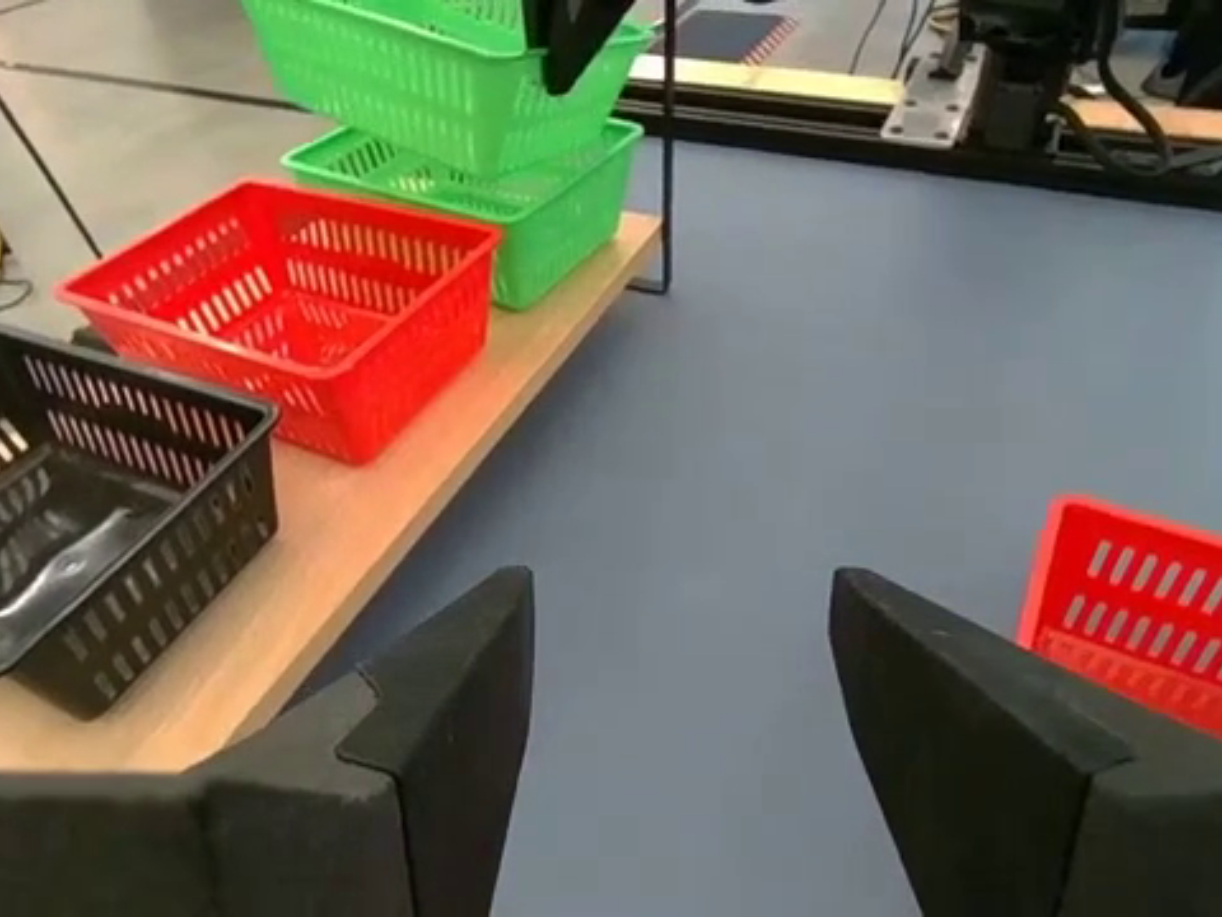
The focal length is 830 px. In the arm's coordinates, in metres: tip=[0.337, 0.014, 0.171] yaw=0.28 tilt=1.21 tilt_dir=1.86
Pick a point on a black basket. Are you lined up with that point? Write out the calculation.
Black basket: pixel (26, 510)
Going straight down, the gripper lands: below the image
Error right in the image ≈ -0.243 m
Error up in the image ≈ 0.164 m
Image right, in the arm's axes = (cos(yaw), sin(yaw)) = (cos(0.28), sin(0.28)) = (0.961, 0.276)
Image up, in the arm's axes = (-sin(yaw), cos(yaw)) = (-0.276, 0.961)
Move = error right × image right + error up × image up = -0.243 × (0.961, 0.276) + 0.164 × (-0.276, 0.961) = (-0.279, 0.091) m
New position = tip + move = (0.337, 0.014) + (-0.279, 0.091) = (0.058, 0.105) m
Distance to move = √((-0.279)² + 0.091²) = 0.293 m
Lined up (within 0.02 m)? 0.293 ≥ 0.02, so no
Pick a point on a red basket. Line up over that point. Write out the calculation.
Red basket: pixel (281, 301)
Going straight down, the gripper lands: below the image
Error right in the image ≈ -0.178 m
Error up in the image ≈ 0.301 m
Image right, in the arm's axes = (cos(yaw), sin(yaw)) = (cos(0.28), sin(0.28)) = (0.961, 0.276)
Image up, in the arm's axes = (-sin(yaw), cos(yaw)) = (-0.276, 0.961)
Move = error right × image right + error up × image up = -0.178 × (0.961, 0.276) + 0.301 × (-0.276, 0.961) = (-0.254, 0.240) m
New position = tip + move = (0.337, 0.014) + (-0.254, 0.240) = (0.083, 0.254) m
Distance to move = √((-0.254)² + 0.240²) = 0.349 m
Lined up to begin with (within 0.02 m)? 0.349 ≥ 0.02, so no
